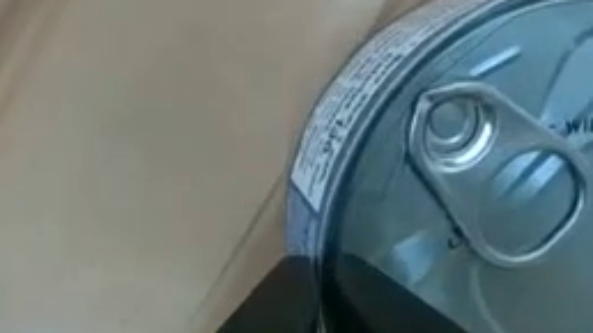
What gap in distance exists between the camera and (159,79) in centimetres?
12.8

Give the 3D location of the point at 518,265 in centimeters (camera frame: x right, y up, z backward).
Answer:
(3.4, -1.5, -11.8)

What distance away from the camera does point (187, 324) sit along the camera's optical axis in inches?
5.48

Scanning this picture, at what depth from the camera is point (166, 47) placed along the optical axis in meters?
0.127

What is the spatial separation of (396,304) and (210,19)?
0.063m

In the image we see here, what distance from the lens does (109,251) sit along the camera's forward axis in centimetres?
13.3

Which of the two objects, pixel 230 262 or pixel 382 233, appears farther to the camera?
pixel 230 262

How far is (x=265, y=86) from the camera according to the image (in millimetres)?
131

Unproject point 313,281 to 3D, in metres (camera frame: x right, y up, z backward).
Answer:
(0.002, -0.015, -0.096)

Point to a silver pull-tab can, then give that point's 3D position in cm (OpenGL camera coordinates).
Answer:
(571, 203), at (4.3, -0.6, -11.9)

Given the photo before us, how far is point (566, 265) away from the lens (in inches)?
4.75

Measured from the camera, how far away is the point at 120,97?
127 mm

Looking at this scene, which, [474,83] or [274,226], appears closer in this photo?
[474,83]

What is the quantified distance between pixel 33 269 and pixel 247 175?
4.2 centimetres

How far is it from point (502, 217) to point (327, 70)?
0.129ft

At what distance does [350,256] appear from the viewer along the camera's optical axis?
0.106m

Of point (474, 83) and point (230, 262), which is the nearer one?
point (474, 83)
